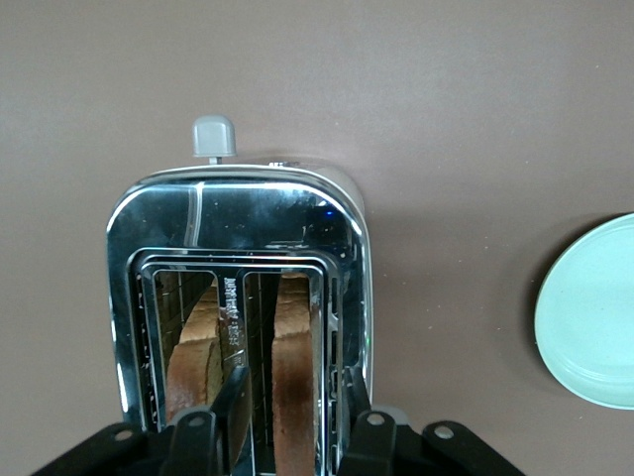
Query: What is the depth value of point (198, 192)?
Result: 7.9 inches
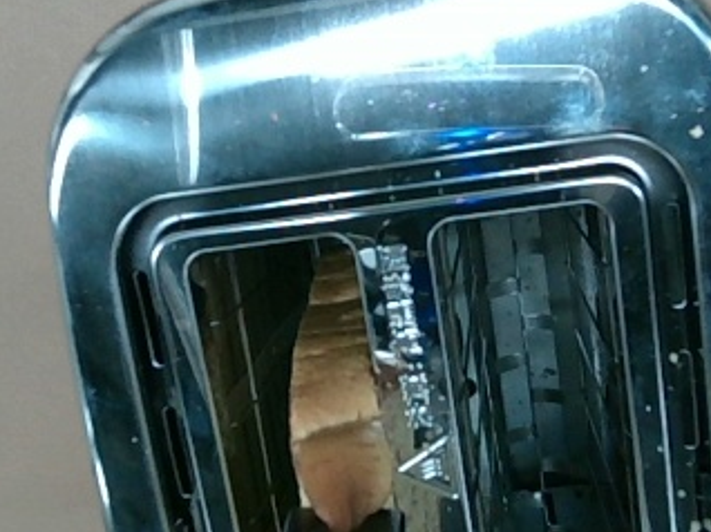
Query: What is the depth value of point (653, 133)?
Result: 6.4 inches
